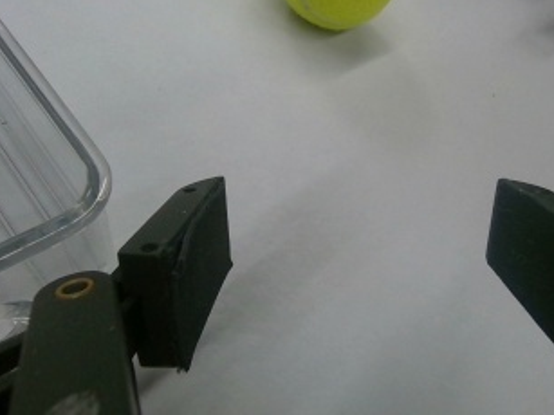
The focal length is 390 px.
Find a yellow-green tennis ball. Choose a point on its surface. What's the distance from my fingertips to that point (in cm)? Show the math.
Where the fingertips would meet: at (354, 205), depth ≈ 11.2 cm
Yellow-green tennis ball: at (336, 4), depth ≈ 18.6 cm
Forward = object depth - fingertip depth = 18.6 - 11.2 = 7.4 cm
Right of the fingertips ≈ -0.2 cm
Down from the fingertips ≈ -9.5 cm
Distance = sqrt(forward^2 + right^2 + down^2) = sqrt(7.4^2 + (-0.2)^2 + (-9.5)^2) = 12.0 cm
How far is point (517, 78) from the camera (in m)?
0.260
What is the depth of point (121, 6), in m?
0.182
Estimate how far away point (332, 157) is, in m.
0.179
